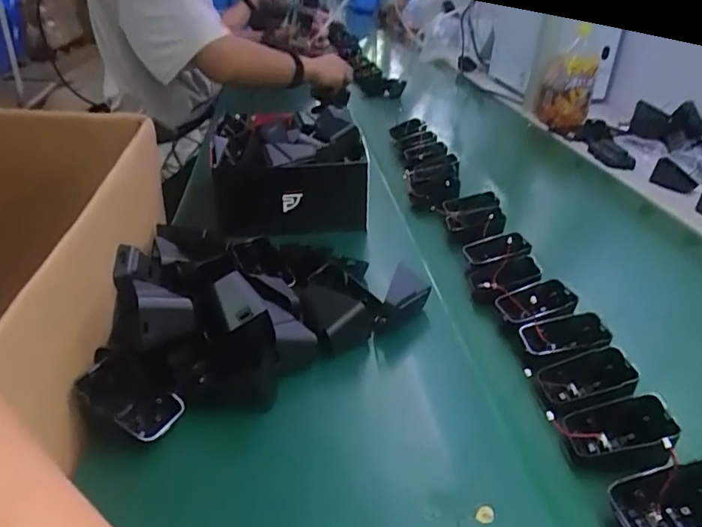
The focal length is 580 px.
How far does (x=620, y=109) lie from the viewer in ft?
5.074

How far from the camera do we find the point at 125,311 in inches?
19.52

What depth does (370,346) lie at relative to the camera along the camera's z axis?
1.657ft

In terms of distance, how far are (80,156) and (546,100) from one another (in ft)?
3.425

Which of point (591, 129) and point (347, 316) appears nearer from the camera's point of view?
point (347, 316)

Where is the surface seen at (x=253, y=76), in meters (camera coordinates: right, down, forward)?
(-0.211, -0.403, 1.240)

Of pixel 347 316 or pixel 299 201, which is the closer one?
pixel 347 316

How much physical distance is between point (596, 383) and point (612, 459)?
7.4cm

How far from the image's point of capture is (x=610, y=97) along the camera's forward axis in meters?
1.527

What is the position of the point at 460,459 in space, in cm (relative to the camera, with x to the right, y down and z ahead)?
(7.6, 13.7, 40.3)

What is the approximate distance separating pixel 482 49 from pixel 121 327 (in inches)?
66.29

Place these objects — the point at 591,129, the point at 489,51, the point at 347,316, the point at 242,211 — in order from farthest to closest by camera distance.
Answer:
the point at 489,51, the point at 591,129, the point at 242,211, the point at 347,316

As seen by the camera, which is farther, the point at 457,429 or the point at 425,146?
the point at 425,146

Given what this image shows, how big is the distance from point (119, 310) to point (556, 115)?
1.096 meters

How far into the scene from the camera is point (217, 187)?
75.9cm

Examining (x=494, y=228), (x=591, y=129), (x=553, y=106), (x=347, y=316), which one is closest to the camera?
(x=347, y=316)

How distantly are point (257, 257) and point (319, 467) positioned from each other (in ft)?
0.871

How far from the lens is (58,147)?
61.5 cm

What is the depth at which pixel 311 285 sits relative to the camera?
0.529 m

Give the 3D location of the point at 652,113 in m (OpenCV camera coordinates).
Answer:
(0.636, -0.316, 1.216)

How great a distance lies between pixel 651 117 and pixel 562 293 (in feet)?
2.821

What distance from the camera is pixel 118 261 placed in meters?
0.494

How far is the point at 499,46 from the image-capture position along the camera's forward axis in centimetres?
184.0
